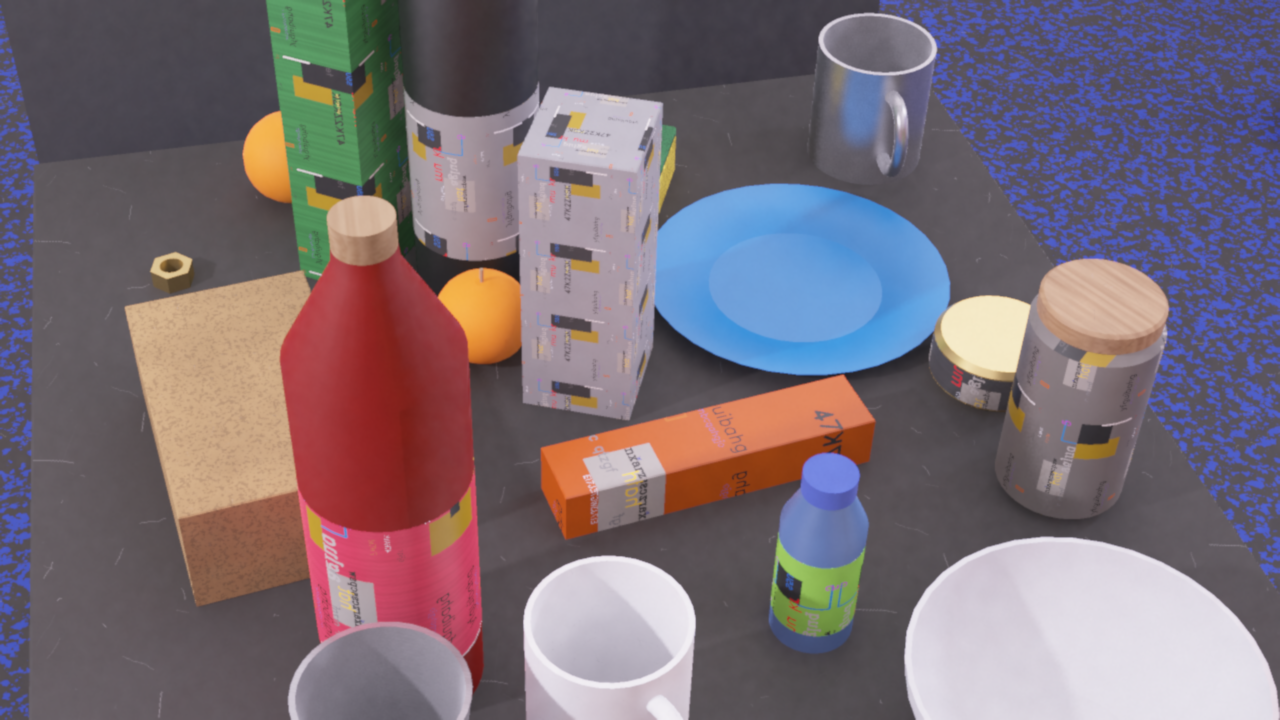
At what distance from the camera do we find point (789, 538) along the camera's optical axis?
0.943 meters

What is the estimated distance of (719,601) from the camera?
3.339 ft

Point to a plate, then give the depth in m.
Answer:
[798,279], 1.239 m

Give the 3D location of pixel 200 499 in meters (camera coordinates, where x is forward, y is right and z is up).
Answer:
(0.966, -0.242, -0.077)

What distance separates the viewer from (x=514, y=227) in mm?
1181

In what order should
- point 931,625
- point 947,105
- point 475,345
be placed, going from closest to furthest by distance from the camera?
1. point 931,625
2. point 475,345
3. point 947,105

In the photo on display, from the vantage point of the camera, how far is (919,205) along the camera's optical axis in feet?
4.319

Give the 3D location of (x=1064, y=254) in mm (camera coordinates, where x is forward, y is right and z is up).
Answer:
(2582, 626, 155)

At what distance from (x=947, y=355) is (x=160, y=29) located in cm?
69.1

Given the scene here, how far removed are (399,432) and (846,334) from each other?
0.470m

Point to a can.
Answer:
[979,350]

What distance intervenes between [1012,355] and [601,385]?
26.8cm

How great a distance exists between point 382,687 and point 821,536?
24.3 cm

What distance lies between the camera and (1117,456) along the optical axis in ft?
3.410

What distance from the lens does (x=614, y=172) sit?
3.296 feet

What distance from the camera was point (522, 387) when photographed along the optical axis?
3.779ft

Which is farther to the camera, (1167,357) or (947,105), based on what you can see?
(947,105)

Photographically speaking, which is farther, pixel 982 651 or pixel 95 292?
pixel 95 292

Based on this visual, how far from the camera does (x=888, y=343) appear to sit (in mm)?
1176
